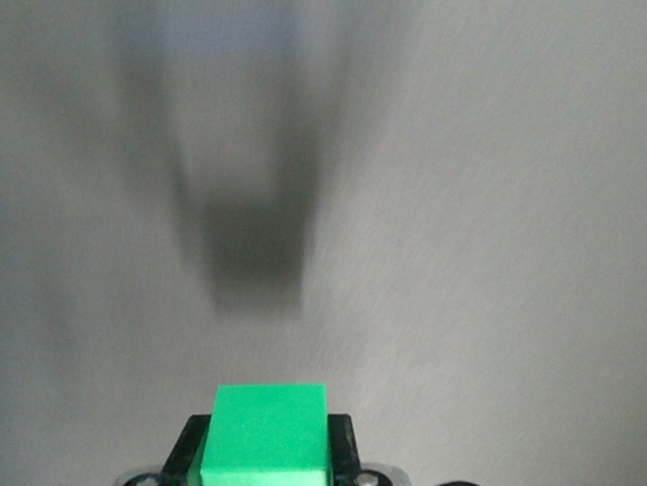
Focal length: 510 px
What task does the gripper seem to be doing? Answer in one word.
Holding
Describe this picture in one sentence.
A bright green block sits between the black jaws of a gripper at the bottom of the view, with a blurry shadow on a plain grey surface.
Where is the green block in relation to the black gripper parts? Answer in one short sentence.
The green block is between the black gripper parts.
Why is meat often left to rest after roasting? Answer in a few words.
To help it keep its juices
Depth estimate for pixel (x=438, y=443), please. Measure in centimetres.
Around 24.2 cm.
